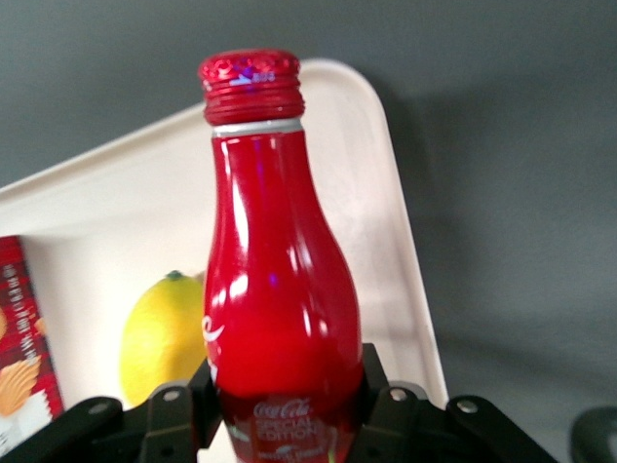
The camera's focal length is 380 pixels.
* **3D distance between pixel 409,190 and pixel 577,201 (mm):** 68
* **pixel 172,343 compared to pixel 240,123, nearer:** pixel 240,123
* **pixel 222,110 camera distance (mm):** 92
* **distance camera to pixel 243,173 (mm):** 94
